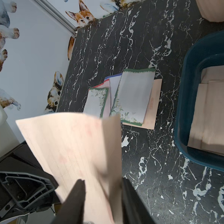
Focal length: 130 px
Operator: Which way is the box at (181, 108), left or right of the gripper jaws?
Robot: right
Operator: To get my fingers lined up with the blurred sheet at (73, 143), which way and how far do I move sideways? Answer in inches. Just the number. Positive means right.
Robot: -1.0
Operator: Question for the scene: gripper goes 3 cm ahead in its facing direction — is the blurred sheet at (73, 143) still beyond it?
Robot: no
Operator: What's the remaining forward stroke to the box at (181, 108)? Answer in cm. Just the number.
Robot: 18.3
